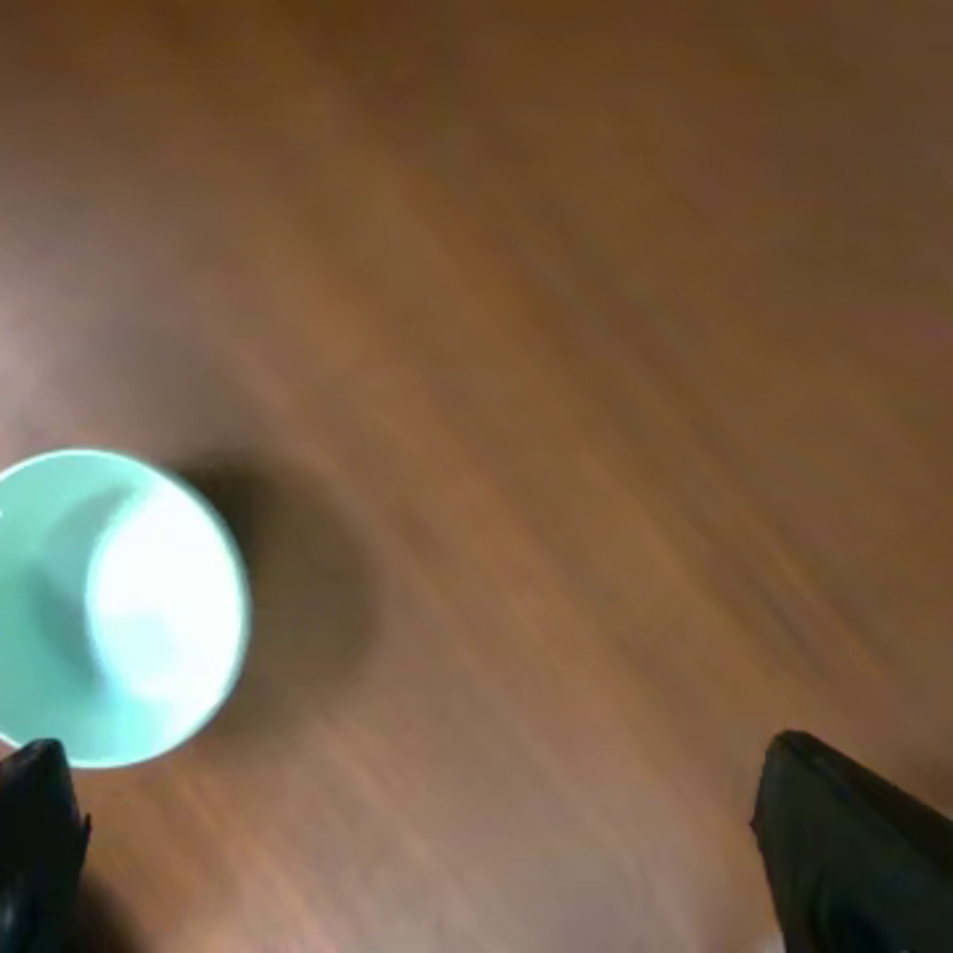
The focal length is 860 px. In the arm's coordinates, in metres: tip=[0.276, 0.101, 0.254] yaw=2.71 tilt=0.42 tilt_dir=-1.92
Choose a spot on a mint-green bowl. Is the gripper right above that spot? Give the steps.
Mint-green bowl: pixel (88, 596)
Going straight down, the gripper lands at: (451, 538)
Error right in the image: about -0.157 m
Error up in the image: about -0.028 m
Image right, in the arm's axes = (cos(yaw), sin(yaw)) = (cos(2.71), sin(2.71)) = (-0.908, 0.418)
Image up, in the arm's axes = (-sin(yaw), cos(yaw)) = (-0.418, -0.908)
Move = error right * image right + error up * image up = -0.157 * (-0.908, 0.418) + (-0.028) * (-0.418, -0.908) = (0.154, -0.040) m
New position = tip + move = (0.276, 0.101) + (0.154, -0.040) = (0.430, 0.061) m
Length of the move = sqrt(0.154^2 + (-0.040)^2) = 0.159 m
Lined up (within 0.02 m)? 0.159 >= 0.02, so no
